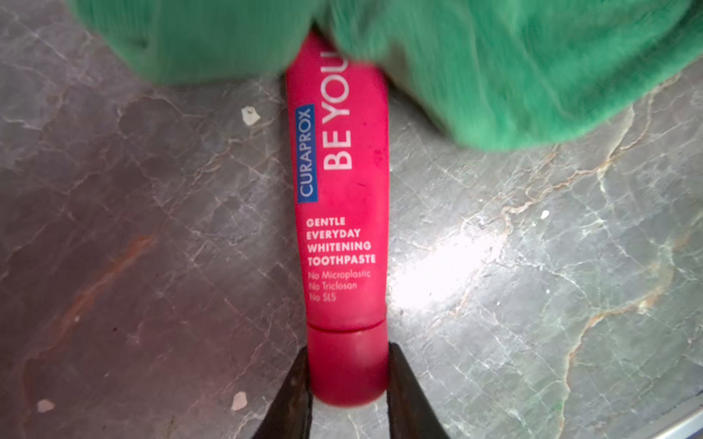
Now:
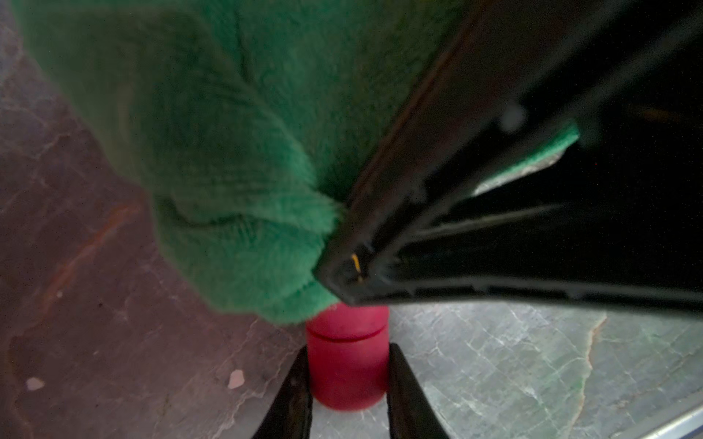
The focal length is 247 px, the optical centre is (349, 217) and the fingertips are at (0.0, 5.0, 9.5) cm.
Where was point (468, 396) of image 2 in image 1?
[457, 417]
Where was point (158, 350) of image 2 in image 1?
[167, 372]
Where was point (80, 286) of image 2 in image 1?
[97, 311]
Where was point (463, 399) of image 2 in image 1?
[452, 420]
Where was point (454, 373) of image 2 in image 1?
[444, 395]
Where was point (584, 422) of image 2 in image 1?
out of view
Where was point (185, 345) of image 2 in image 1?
[193, 368]
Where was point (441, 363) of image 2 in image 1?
[431, 386]
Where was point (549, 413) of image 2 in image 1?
[532, 434]
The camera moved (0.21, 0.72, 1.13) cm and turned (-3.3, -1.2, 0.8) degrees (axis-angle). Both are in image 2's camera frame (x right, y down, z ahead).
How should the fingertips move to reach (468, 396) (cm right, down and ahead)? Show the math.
Same point in image 1: (457, 417)
Lens distortion: small
Corrected for the turn = (457, 417) rotated by (3.3, 1.2, -0.8) degrees = (461, 395)
Parallax in x = 461 - 468 = -7 px, too small to triangulate
Depth ~ 11.0 cm
Right of the camera ~ 5.3 cm
Down from the camera ~ 7.5 cm
From the fingertips = (right, down, depth) - fingertips = (5.3, 7.5, 11.0) - (0.0, 5.0, 9.5) = (5.3, 2.5, 1.5) cm
Would closing now pinch that exact spot? no
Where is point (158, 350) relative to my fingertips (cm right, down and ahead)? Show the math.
Same point in image 1: (167, 372)
Lens distortion: small
Corrected for the turn = (167, 372) rotated by (3.3, 1.2, -0.8) degrees = (183, 353)
Parallax in x = 183 - 158 = 25 px
Pixels from centre = 183 - 349 = -166 px
Depth = (focal length * move right - pixels from centre * move ahead) / parallax = (247 * 0.21 - (-166) * 1.13) / 25 = (51.87 - (-187.58)) / 25 = 239.45 / 25 = 9.6 cm
Right of the camera ~ -7.4 cm
Down from the camera ~ 4.9 cm
From the fingertips = (right, down, depth) - fingertips = (-7.4, 4.9, 9.6) - (0.0, 5.0, 9.5) = (-7.4, -0.1, 0.1) cm
Would closing now pinch that exact spot? no
